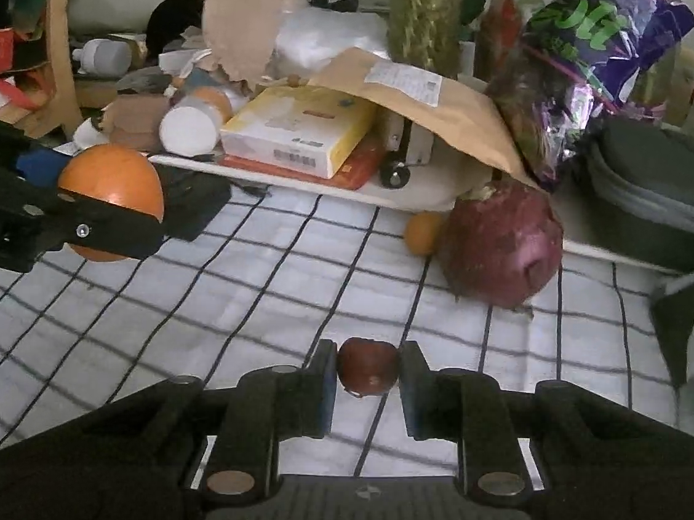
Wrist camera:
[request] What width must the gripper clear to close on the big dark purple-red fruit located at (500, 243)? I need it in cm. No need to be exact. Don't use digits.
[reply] Eight centimetres.
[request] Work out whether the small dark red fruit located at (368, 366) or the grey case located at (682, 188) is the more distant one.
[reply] The grey case.
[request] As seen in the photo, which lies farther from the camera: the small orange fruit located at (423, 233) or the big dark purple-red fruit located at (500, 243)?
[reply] The small orange fruit.
